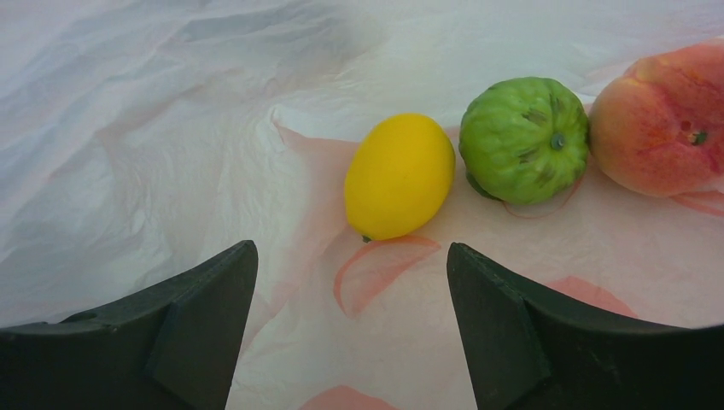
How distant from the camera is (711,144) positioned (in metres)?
0.179

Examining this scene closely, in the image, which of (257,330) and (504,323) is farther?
(257,330)

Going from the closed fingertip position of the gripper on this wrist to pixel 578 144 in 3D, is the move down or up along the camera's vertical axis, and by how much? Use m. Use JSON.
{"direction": "up", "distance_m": 0.051}

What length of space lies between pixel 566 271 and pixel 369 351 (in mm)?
124

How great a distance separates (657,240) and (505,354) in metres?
0.173

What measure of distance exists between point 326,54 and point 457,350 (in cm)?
31.7

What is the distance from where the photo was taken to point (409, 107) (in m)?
0.317

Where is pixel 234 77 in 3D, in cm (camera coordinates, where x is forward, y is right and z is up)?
(42.5, -14.4, 14.7)

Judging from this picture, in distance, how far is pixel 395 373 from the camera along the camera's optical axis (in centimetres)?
21.1

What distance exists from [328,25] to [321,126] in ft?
0.494

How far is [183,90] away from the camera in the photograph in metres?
0.435

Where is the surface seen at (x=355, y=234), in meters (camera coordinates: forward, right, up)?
(0.268, -0.003, -0.022)

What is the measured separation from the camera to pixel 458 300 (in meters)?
0.135

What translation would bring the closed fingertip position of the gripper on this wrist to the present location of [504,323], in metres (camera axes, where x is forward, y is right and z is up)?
(-0.055, 0.040, -0.012)

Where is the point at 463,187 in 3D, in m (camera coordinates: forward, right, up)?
(0.260, 0.073, 0.012)

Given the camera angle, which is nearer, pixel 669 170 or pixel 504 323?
pixel 504 323

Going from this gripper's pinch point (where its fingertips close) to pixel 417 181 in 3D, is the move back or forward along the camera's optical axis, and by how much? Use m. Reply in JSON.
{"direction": "forward", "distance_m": 0.069}

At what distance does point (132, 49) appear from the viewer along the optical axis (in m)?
0.443

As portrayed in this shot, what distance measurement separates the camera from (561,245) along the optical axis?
22.0 centimetres

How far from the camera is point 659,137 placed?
181 mm

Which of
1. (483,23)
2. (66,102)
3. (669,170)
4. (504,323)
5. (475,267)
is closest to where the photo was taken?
(504,323)

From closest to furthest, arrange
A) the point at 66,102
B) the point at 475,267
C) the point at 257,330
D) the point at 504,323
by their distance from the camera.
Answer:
the point at 504,323
the point at 475,267
the point at 257,330
the point at 66,102

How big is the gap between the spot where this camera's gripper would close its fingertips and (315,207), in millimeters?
147

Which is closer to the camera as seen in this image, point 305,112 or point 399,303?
point 399,303

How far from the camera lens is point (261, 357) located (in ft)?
0.792

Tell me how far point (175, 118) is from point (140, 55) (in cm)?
10.9

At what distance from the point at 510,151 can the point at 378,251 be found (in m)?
0.107
